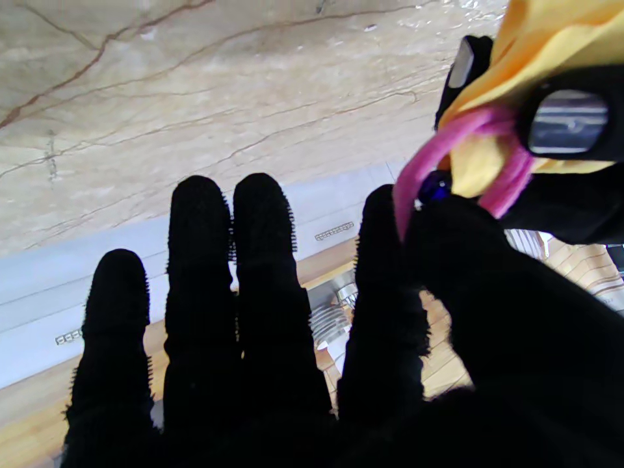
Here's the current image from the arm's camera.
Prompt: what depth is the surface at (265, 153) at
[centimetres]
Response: 33.7cm

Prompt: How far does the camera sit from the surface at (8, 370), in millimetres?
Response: 304mm

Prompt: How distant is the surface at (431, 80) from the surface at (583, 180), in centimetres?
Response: 24.4cm

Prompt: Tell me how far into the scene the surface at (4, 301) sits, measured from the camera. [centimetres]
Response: 31.6cm

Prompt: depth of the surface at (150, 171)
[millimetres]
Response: 269mm

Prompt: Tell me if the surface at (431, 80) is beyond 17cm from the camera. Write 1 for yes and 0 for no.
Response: 1

